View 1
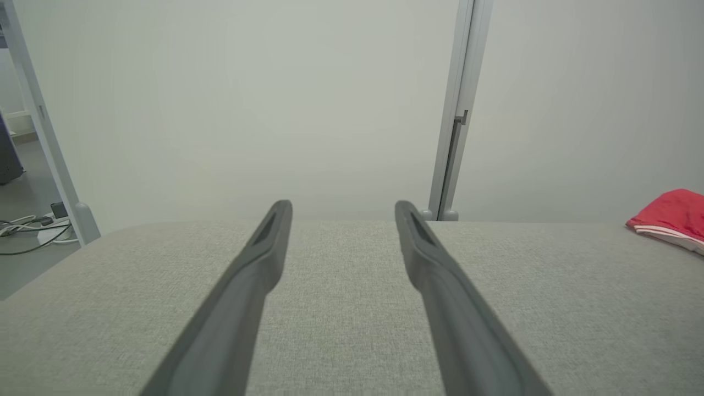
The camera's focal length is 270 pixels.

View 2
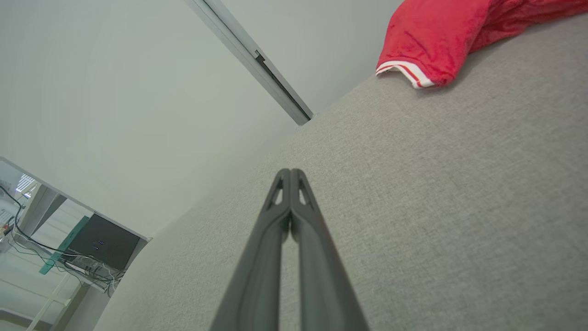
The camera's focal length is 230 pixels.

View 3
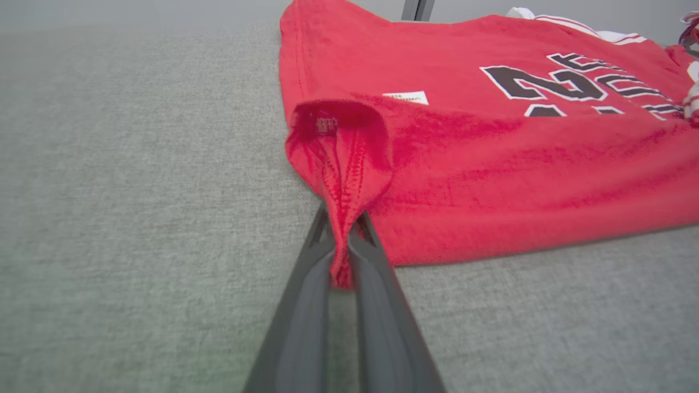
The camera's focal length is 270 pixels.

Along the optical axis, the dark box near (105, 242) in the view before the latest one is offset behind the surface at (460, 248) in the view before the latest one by 171.7 centimetres.
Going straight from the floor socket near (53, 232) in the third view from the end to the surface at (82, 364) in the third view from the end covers 130.4 centimetres.
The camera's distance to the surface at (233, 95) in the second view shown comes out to 70.2 centimetres.
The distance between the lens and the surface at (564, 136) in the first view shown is 65.4 centimetres.
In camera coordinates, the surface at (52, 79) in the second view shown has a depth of 67.8 centimetres.
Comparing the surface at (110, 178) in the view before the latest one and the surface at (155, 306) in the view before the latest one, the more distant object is the surface at (110, 178) in the view before the latest one.
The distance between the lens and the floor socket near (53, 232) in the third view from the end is 103.6 centimetres.
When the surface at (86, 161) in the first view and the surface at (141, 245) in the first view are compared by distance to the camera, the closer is the surface at (141, 245) in the first view.
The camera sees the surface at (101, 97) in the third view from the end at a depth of 64.1 centimetres.
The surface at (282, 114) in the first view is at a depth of 64.7 centimetres.
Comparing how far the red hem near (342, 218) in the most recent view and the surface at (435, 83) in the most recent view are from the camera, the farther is the surface at (435, 83) in the most recent view.
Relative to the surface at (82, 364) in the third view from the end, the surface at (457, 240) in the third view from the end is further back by 17.2 centimetres.
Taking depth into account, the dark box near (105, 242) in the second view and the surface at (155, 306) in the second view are 210.2 centimetres apart.
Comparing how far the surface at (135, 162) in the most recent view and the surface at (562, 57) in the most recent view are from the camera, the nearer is the surface at (135, 162) in the most recent view.
